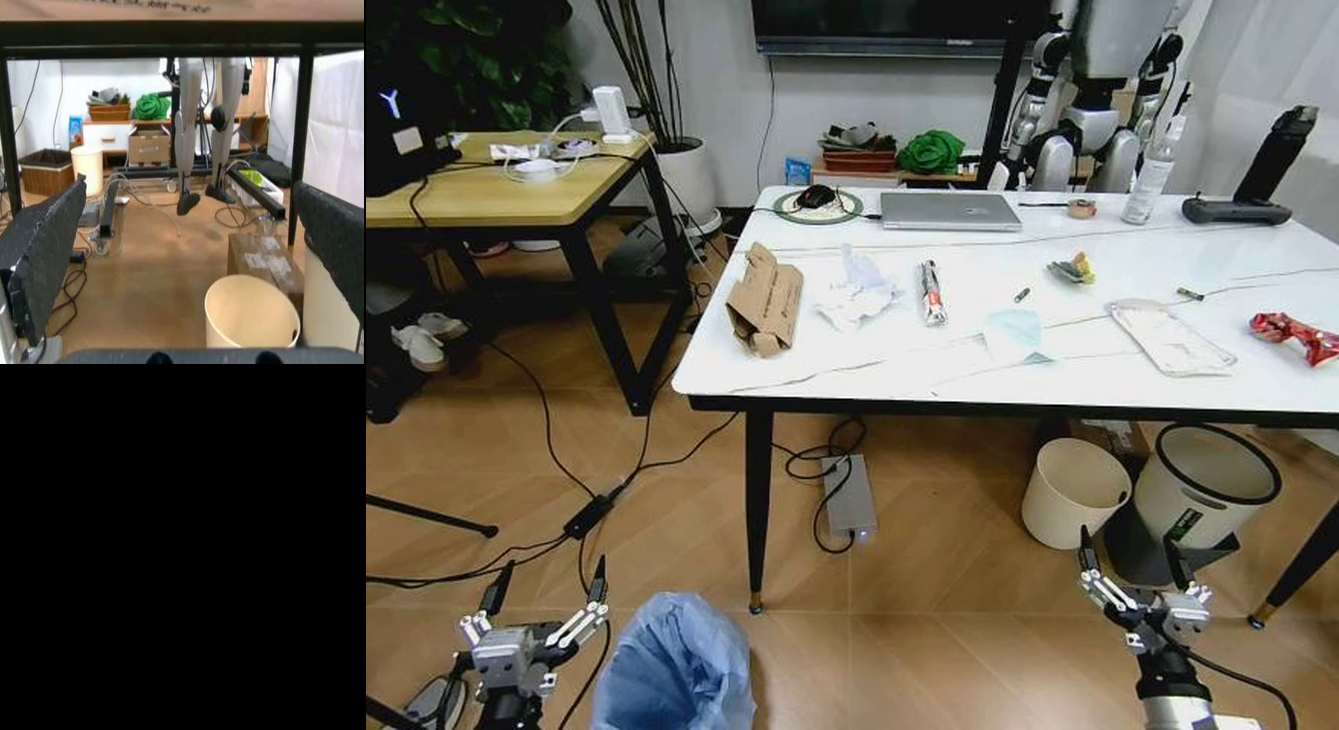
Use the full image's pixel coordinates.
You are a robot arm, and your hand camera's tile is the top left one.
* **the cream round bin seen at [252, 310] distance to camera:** 0.72 meters
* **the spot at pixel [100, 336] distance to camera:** 0.86 meters
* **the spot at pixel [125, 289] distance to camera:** 1.07 meters
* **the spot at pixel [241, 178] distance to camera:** 1.83 meters
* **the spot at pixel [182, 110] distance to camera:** 1.13 meters
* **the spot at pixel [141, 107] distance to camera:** 2.24 meters
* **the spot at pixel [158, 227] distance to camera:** 1.53 meters
